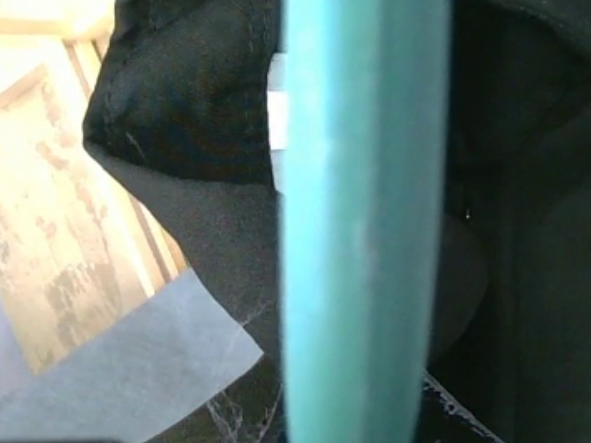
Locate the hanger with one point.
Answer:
[359, 151]

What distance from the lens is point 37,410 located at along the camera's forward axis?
415mm

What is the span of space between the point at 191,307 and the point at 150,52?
342mm

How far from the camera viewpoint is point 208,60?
0.123m

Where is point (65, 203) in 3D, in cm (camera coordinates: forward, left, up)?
(61.2, 20.5, 1.6)

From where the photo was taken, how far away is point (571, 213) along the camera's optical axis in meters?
0.327

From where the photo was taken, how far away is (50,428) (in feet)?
1.325

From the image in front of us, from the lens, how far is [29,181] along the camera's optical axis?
2.075ft

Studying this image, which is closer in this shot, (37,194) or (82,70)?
(82,70)

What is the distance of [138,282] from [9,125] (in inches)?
7.67

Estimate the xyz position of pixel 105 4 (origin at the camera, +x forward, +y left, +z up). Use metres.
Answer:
(0.503, 0.140, 0.163)

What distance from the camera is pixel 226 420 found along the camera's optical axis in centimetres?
8.9

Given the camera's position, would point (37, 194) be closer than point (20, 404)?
No

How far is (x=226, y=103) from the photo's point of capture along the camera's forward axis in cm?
12.7

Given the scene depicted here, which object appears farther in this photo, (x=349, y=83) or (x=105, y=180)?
(x=105, y=180)

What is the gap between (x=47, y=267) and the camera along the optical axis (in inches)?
25.49

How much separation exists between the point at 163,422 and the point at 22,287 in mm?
343
